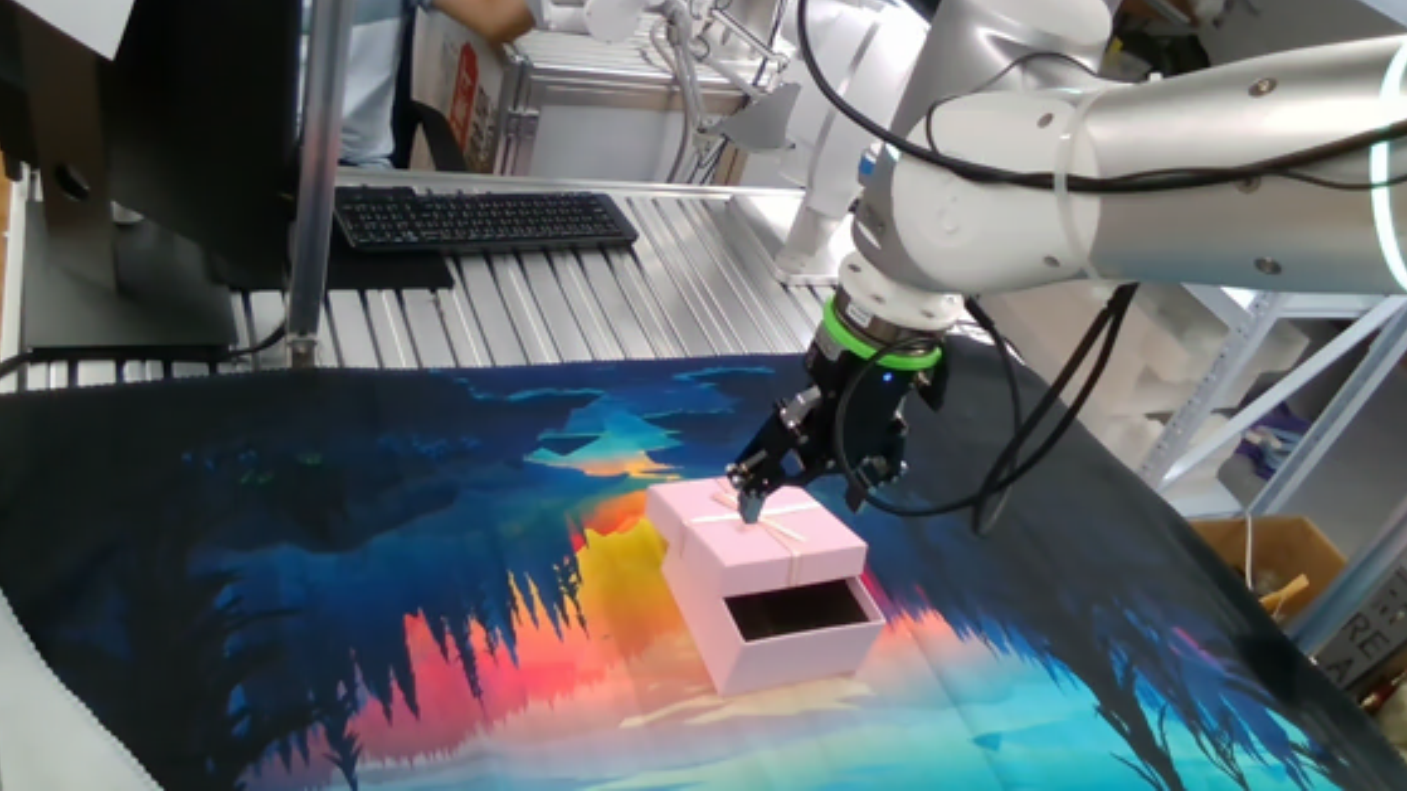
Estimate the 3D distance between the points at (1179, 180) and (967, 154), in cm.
10.5
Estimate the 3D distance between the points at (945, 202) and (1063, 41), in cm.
13.6
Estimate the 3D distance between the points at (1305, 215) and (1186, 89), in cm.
7.8
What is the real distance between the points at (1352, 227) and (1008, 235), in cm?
15.0
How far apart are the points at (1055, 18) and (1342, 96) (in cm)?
23.0
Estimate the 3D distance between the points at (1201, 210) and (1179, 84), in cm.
6.0
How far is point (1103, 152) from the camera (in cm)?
49.0
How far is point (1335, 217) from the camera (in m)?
0.420
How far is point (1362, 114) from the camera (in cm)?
40.9
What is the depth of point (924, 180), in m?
0.562
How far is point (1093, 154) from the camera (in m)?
0.494
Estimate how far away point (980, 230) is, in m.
0.541
